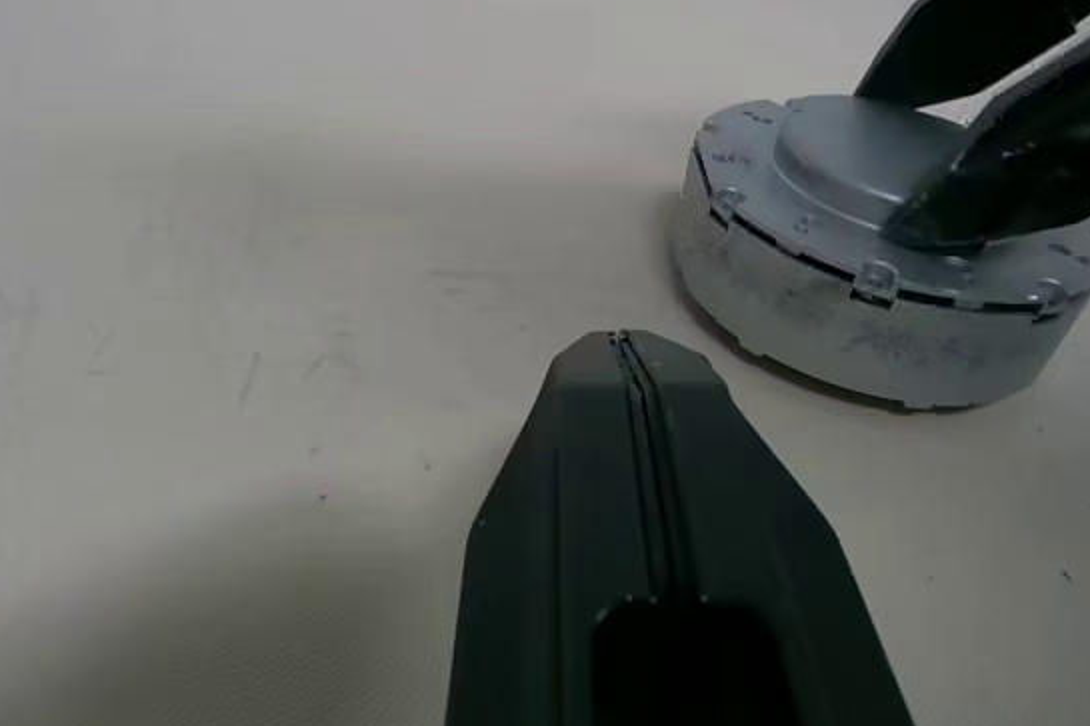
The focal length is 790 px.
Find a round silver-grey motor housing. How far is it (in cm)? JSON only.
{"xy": [795, 187], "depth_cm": 16.6}
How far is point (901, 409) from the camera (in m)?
0.162
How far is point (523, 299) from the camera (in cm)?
17.6
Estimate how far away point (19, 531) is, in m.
0.112
